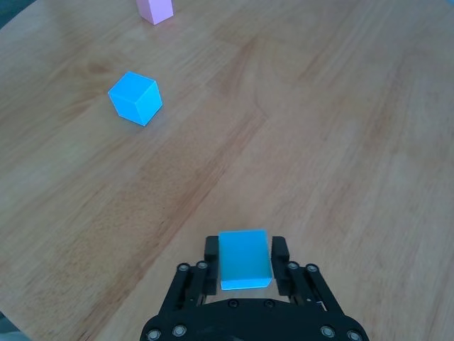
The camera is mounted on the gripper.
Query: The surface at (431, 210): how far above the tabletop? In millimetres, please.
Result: 0 mm
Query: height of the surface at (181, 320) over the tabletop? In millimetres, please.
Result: 89 mm
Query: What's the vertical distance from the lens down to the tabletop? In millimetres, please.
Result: 199 mm
